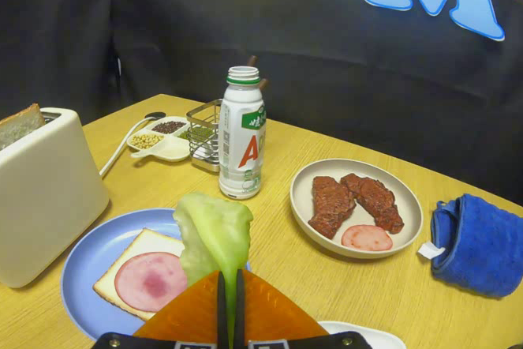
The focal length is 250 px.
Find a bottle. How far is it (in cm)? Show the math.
Location: (240, 112)
Edges: (219, 130), (264, 133)
Size in the image = sqrt((264 - 219)**2 + (133 - 130)**2) = 45 px
True size ~ 5.9 cm
Depth = focal length * true size / size in the image = 250 * 5.9 / 45 = 32.8 cm
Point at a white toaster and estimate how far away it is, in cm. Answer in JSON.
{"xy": [16, 208], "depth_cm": 19.7}
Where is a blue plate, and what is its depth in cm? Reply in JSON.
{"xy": [100, 319], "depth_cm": 18.9}
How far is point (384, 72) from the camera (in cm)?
44.9
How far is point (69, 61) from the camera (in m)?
0.676
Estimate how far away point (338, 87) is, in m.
0.528
